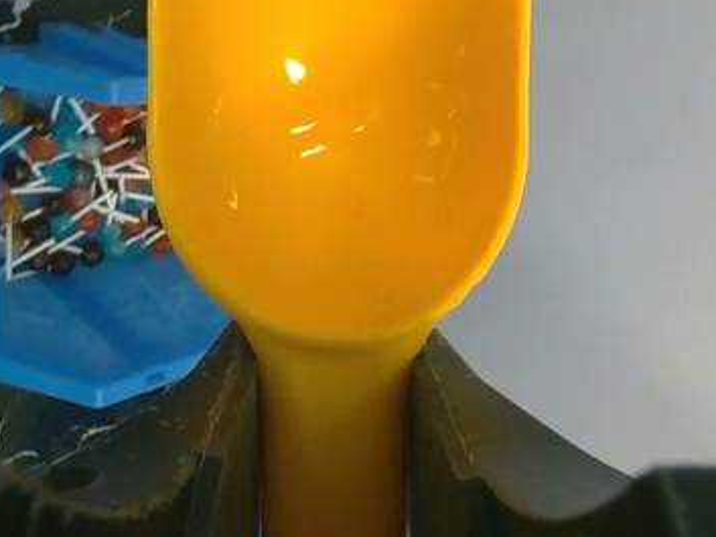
Query: In three-dimensional space, how far apart are the point at (585, 477) and the point at (282, 446)? Roughly is fine.
Result: 2 inches.
Query: In three-dimensional space, how far apart are the point at (473, 317) and the point at (583, 325)? Roughly is fine.
Result: 4 inches.
Query: In three-dimensional space, how far apart are the point at (297, 100) and the point at (51, 432)? Roughly is fine.
Result: 17 inches.
Query: What distance is the point at (280, 252) from the camera at? Roughly is fine.
Result: 5 inches.
Query: Is the point at (51, 432) more distant from the camera than 10 inches? (yes/no)
Result: Yes.
Query: is the point at (585, 477) nearer to camera compared to the point at (473, 317)
(yes/no)
Result: Yes.
